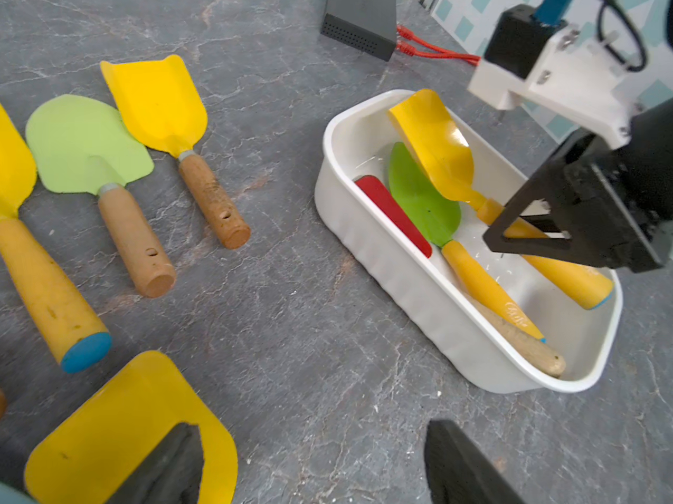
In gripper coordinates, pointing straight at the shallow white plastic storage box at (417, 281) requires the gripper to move down.
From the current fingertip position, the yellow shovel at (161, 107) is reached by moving 12.3 centimeters left, 4.9 centimeters up and 25.1 centimeters forward.
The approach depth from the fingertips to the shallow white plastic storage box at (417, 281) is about 14.8 centimeters.
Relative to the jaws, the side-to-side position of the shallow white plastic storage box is 7.7 centimeters right.
